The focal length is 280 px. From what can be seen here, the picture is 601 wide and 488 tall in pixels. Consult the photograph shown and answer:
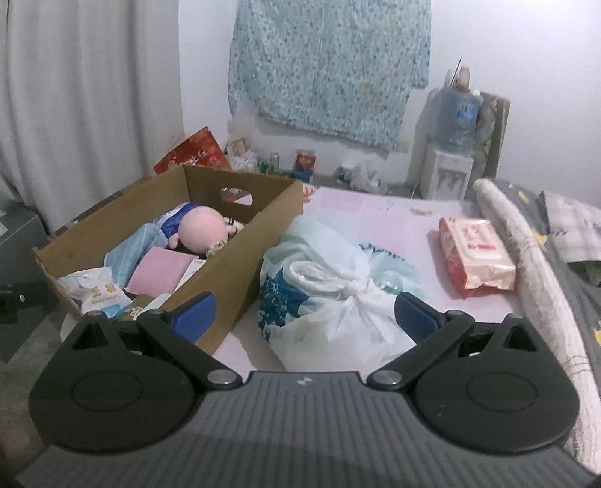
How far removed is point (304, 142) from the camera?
194.7 centimetres

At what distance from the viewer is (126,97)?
121.6 centimetres

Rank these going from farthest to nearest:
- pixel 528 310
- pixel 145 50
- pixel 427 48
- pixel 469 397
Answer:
pixel 427 48, pixel 145 50, pixel 528 310, pixel 469 397

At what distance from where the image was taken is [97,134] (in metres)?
1.097

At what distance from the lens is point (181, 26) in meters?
1.111

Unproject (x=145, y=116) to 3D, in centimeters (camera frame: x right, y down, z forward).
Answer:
(-93.7, -67.3, 139.3)

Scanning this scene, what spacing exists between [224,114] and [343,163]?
0.934 meters

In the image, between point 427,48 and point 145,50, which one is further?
point 427,48

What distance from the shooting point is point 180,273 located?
0.414 m

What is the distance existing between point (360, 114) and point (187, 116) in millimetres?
1105

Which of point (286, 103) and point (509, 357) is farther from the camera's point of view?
point (286, 103)

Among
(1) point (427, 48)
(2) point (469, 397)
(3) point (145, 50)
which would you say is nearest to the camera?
(2) point (469, 397)

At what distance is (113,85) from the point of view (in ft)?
3.591

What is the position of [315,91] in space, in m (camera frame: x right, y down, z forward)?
(0.088, -0.922, 1.715)

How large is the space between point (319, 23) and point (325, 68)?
1.072 feet

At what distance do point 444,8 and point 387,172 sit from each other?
1.276 m

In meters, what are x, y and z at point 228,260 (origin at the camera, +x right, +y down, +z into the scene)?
(-0.086, 0.036, 0.317)

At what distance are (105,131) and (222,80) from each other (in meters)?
0.899

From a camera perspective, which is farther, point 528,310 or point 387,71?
point 387,71

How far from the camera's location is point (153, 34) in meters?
1.110

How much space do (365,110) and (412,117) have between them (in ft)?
1.080

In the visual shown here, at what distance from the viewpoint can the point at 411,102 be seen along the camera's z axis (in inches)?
63.91

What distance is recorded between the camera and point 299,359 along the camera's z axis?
0.291 metres
